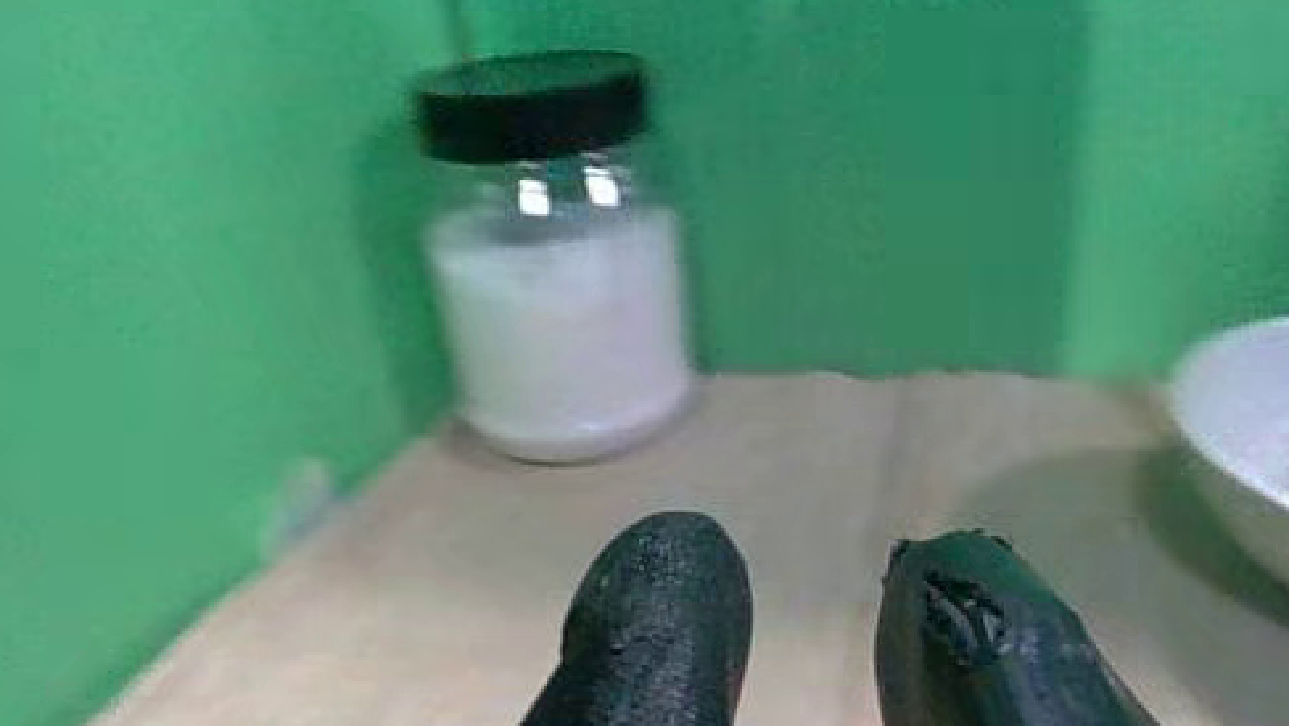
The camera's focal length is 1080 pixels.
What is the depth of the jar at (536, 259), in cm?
45.0
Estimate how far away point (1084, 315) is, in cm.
48.6
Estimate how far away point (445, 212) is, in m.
0.445
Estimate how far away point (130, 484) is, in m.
0.350
